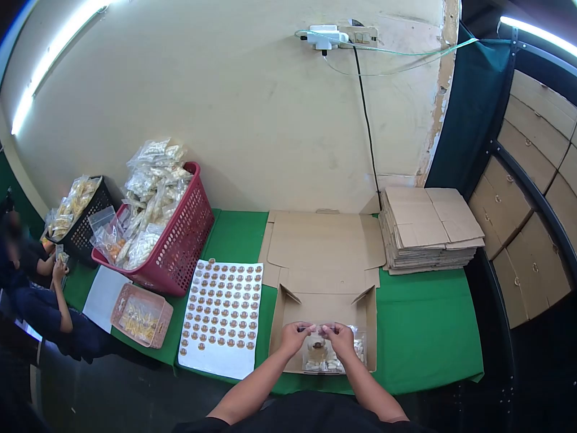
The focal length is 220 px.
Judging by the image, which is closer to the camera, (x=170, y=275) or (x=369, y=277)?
(x=170, y=275)

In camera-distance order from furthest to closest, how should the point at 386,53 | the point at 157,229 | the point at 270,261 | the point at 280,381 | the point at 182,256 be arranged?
the point at 270,261, the point at 182,256, the point at 157,229, the point at 280,381, the point at 386,53

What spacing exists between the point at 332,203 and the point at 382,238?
278 millimetres

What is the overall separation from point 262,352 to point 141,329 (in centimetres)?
52.1

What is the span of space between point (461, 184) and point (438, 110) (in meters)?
0.359

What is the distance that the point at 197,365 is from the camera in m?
0.629

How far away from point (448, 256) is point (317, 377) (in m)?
0.664

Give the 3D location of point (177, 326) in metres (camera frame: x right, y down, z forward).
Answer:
(-0.456, 0.443, 0.731)

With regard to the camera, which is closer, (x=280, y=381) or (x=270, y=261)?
(x=280, y=381)

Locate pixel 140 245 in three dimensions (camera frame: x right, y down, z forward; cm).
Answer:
(-53.6, 10.9, 66.6)

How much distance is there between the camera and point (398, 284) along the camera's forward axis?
749 mm

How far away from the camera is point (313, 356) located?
1.912 feet

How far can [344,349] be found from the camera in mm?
478

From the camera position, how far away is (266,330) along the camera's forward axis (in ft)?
2.317

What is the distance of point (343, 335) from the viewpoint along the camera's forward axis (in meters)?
0.514

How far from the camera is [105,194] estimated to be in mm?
1056

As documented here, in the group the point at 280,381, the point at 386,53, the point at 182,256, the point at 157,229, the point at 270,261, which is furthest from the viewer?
the point at 270,261

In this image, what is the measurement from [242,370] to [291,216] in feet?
2.292

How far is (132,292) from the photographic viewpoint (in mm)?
836

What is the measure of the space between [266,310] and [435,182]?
86.7 cm

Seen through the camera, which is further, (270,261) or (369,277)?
(270,261)

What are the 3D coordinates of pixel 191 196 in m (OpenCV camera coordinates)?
(-0.390, -0.078, 0.828)

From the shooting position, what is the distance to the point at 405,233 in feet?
2.271
